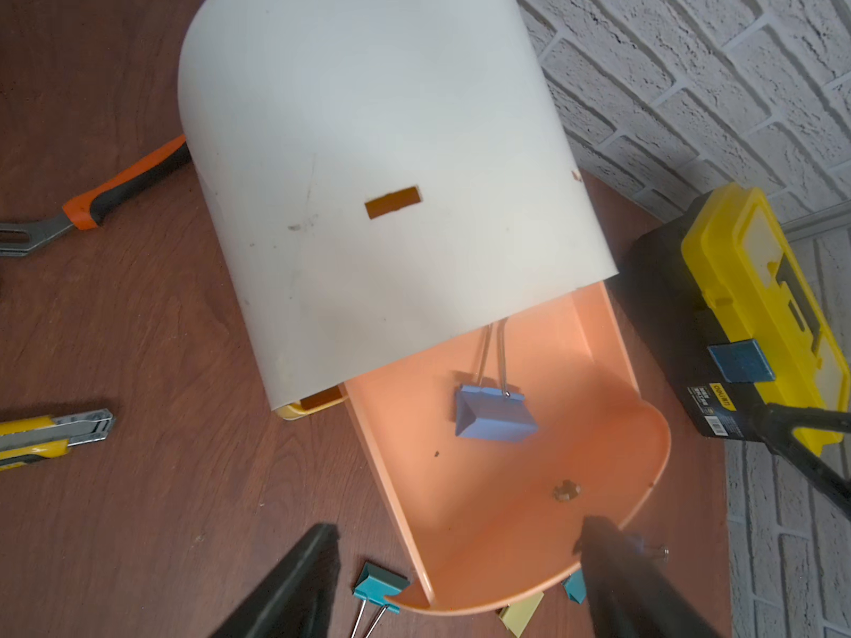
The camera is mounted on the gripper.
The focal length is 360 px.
[request] Please report the distance between the fingertips and the yellow utility knife.
[reply] Approximately 324mm
